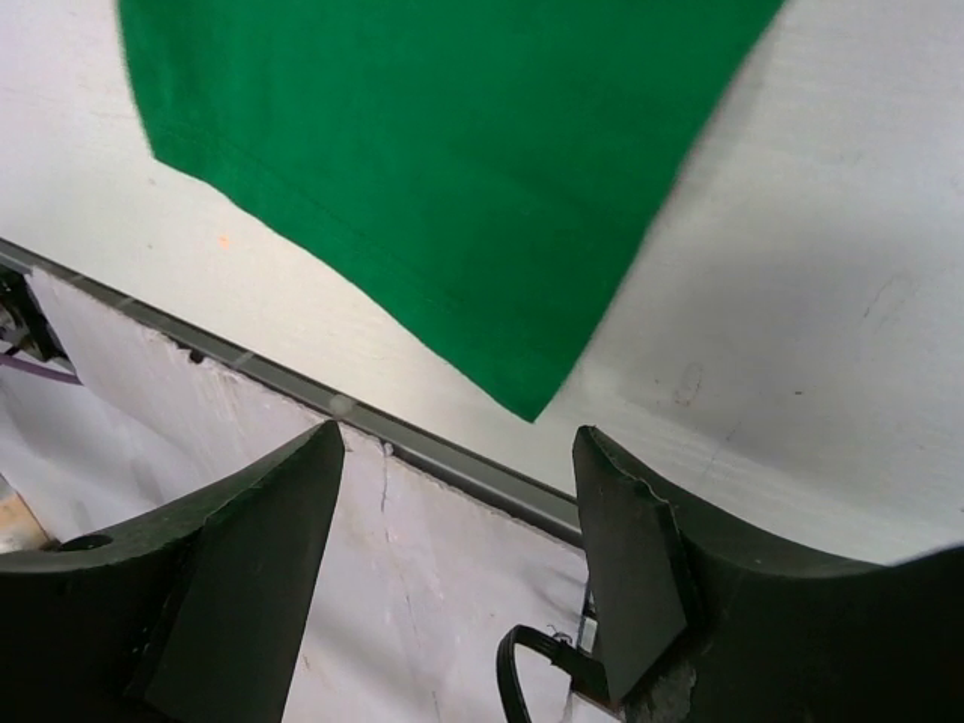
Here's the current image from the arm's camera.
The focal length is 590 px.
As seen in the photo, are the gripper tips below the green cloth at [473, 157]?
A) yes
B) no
A) yes
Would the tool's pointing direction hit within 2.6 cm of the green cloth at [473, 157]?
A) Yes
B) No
B) No
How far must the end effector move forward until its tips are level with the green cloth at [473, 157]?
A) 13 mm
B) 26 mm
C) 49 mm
C) 49 mm
